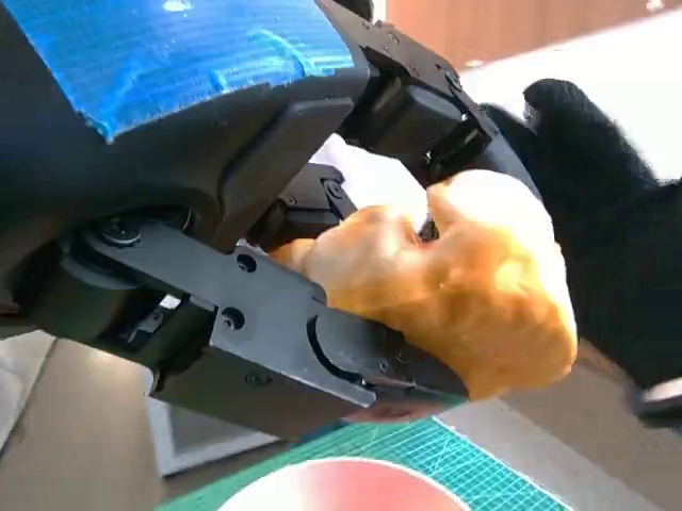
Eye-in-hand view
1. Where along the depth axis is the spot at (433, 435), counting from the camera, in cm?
50.6cm.
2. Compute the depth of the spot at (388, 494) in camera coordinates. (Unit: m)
0.333m.
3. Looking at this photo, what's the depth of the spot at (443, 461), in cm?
46.2cm.
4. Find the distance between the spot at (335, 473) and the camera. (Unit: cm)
34.4cm.
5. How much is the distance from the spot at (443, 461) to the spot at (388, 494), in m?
0.154m.
